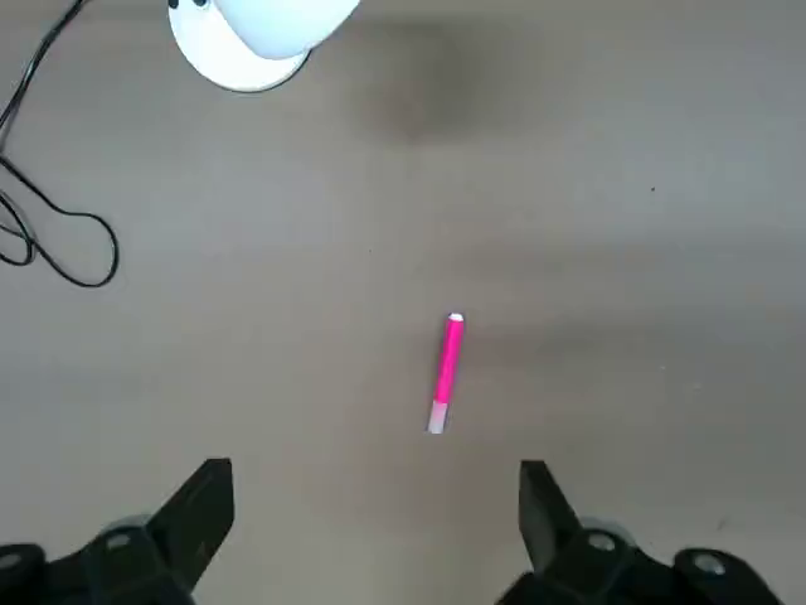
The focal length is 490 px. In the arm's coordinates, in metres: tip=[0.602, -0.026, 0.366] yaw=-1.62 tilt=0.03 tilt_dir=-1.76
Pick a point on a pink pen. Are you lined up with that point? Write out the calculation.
Pink pen: pixel (445, 373)
Spot straight below the gripper: (393, 312)
Offset right in the picture: about 0.054 m
Offset up in the picture: about -0.065 m
Picture right, in the arm's axes = (cos(yaw), sin(yaw)) = (cos(-1.62), sin(-1.62)) = (-0.049, -0.999)
Picture up, in the arm's axes = (-sin(yaw), cos(yaw)) = (0.999, -0.049)
Move = offset right * picture right + offset up * picture up = 0.054 * (-0.049, -0.999) + (-0.065) * (0.999, -0.049) = (-0.068, -0.051) m
Goal = tip + move = (0.602, -0.026) + (-0.068, -0.051) = (0.534, -0.077) m
Distance to move = sqrt((-0.068)^2 + (-0.051)^2) = 0.085 m
Lined up (within 0.02 m)? 0.085 >= 0.02, so no
